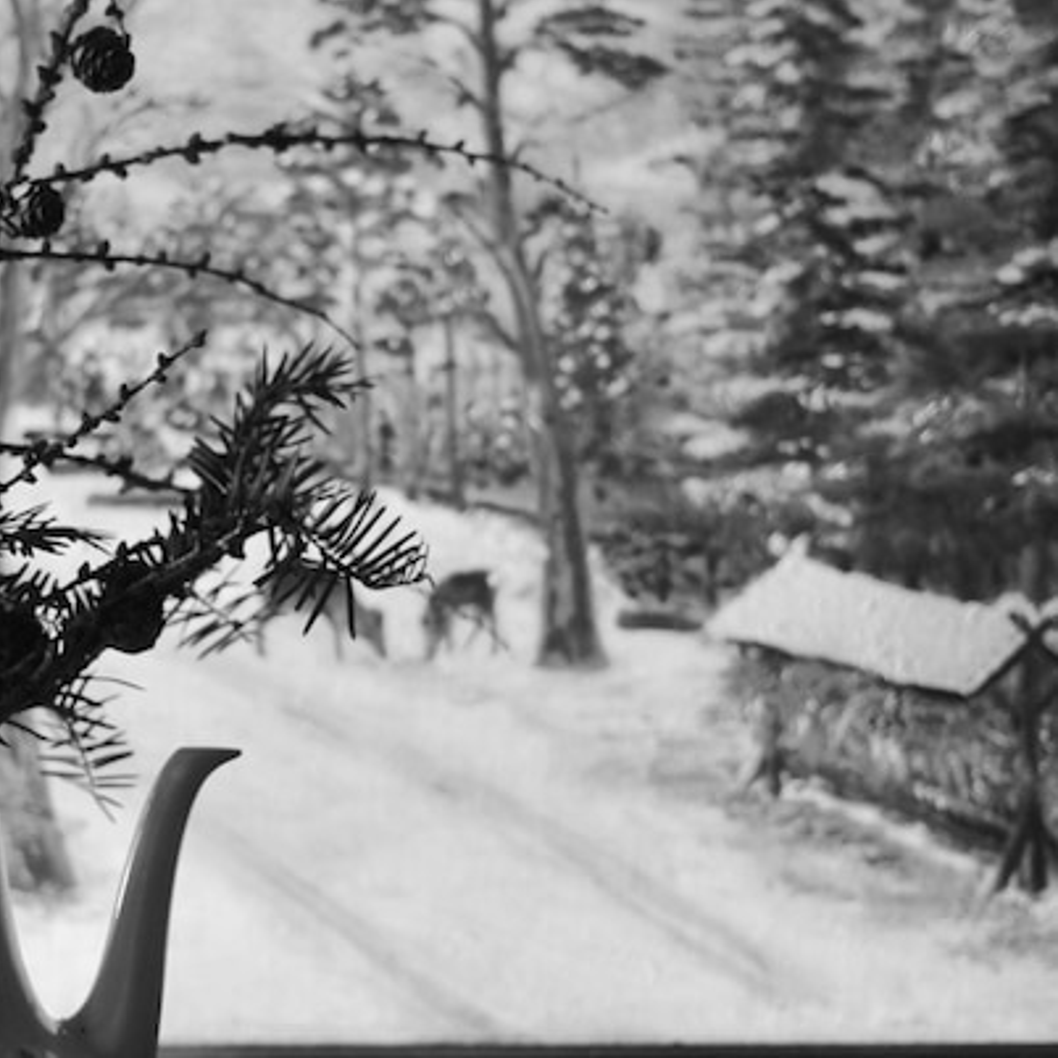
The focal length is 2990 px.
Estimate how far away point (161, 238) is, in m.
1.682
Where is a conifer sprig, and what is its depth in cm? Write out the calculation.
Position in the image: (306, 143)
Endpoints: (27, 180), (601, 206)
Apparent span = √((601 - 27)² + (206 - 180)²) = 575 px
Real span ≈ 21.9 cm
Distance from the camera = focal length · real span / apparent span = 2990 · 21.9 / 575 = 113.9 cm
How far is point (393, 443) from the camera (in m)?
1.684
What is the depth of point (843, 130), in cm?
170.2
